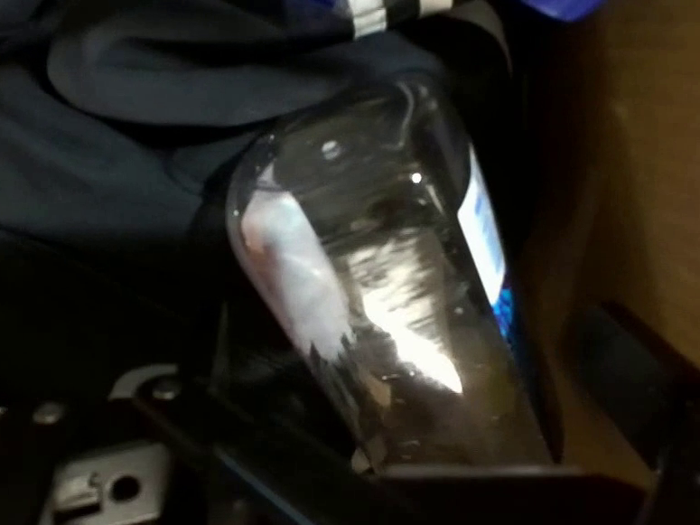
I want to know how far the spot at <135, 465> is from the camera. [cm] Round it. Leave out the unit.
11
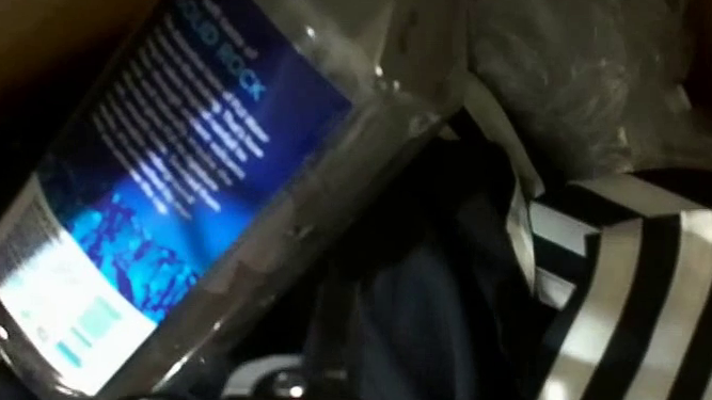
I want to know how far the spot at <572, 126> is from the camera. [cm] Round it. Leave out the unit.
25
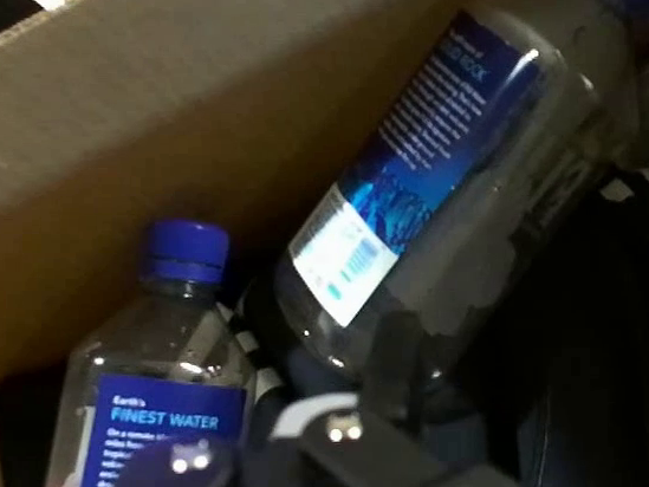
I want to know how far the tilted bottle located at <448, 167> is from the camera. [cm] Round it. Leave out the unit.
27
